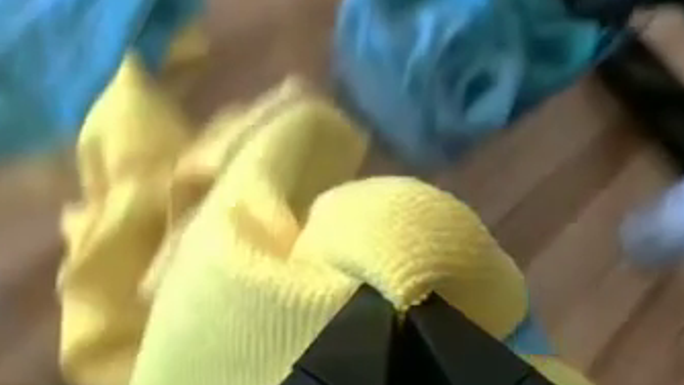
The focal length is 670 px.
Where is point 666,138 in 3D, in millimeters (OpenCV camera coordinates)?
(326, -54, 666)

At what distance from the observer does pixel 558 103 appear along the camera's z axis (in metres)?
0.63

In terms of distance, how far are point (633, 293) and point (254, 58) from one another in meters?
0.38

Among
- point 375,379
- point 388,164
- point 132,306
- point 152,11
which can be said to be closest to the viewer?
point 375,379

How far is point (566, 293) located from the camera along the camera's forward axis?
548mm

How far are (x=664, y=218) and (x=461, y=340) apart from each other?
528 millimetres

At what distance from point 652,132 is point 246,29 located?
414mm

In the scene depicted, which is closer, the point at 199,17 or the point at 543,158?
the point at 199,17

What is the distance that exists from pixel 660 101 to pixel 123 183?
1.786ft

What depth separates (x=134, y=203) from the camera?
0.35 m

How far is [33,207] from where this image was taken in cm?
43.0

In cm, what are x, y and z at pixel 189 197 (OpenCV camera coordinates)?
(-8.2, 0.3, 35.5)

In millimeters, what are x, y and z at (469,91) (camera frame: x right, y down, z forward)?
(94, -74, 487)

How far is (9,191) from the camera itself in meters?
0.43

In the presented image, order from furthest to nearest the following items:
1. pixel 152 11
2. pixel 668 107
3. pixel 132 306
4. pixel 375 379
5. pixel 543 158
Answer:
1. pixel 668 107
2. pixel 543 158
3. pixel 152 11
4. pixel 132 306
5. pixel 375 379

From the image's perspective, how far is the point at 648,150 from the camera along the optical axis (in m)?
0.65

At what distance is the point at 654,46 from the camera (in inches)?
27.82

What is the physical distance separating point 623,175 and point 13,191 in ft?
1.71

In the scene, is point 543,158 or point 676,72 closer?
point 543,158

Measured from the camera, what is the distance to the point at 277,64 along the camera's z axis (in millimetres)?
543

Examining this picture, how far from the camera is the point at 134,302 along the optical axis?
1.215ft

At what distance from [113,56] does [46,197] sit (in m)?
0.10

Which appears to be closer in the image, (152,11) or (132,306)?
(132,306)
